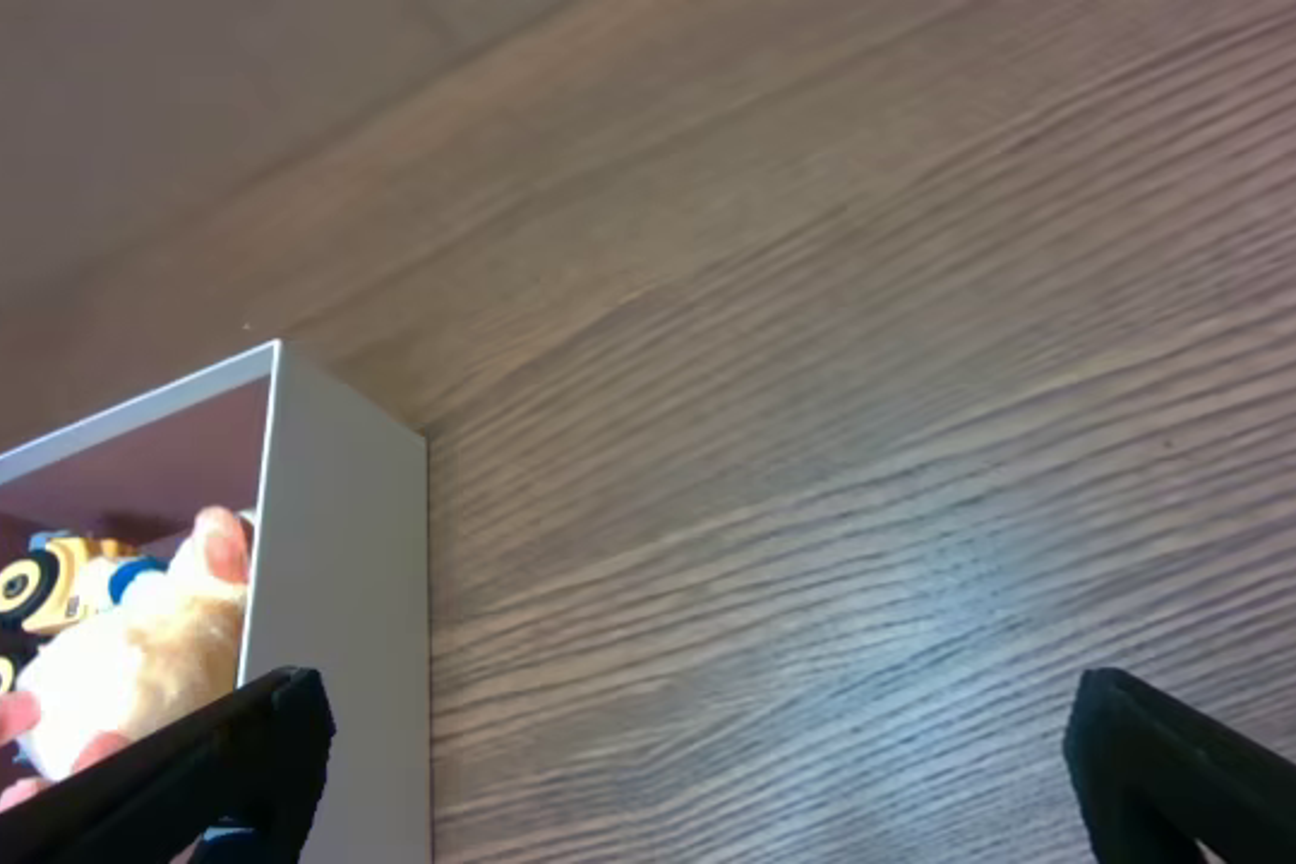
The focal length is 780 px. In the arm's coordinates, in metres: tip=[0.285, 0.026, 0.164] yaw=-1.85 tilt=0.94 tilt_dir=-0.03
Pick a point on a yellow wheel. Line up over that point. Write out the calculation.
Yellow wheel: pixel (25, 584)
Where the gripper would land: (871, 782)
Gap right in the image: about -0.344 m
Gap up in the image: about 0.077 m
Image right, in the arm's axes = (cos(yaw), sin(yaw)) = (cos(-1.85), sin(-1.85)) = (-0.276, -0.961)
Image up, in the arm's axes = (-sin(yaw), cos(yaw)) = (0.961, -0.276)
Move = gap right * image right + gap up * image up = -0.344 * (-0.276, -0.961) + 0.077 * (0.961, -0.276) = (0.169, 0.309) m
Goal = tip + move = (0.285, 0.026) + (0.169, 0.309) = (0.454, 0.335) m
Length of the move = sqrt(0.169^2 + 0.309^2) = 0.352 m
Already lined up (within 0.02 m)? 0.352 >= 0.02, so no
